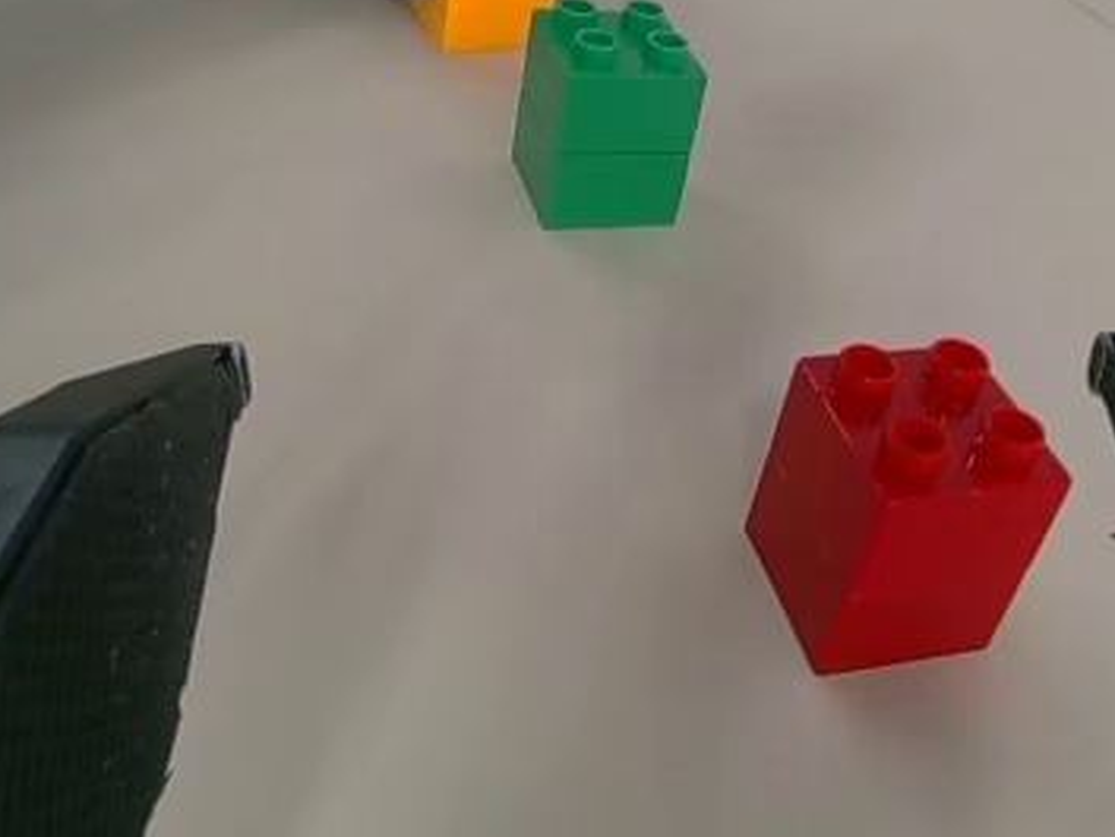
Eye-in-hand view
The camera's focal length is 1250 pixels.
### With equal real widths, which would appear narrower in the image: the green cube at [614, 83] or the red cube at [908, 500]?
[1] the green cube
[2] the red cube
1

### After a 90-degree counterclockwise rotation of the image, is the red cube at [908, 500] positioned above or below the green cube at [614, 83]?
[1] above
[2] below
1

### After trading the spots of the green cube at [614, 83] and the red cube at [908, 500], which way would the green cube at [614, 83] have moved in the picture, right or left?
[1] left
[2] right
2

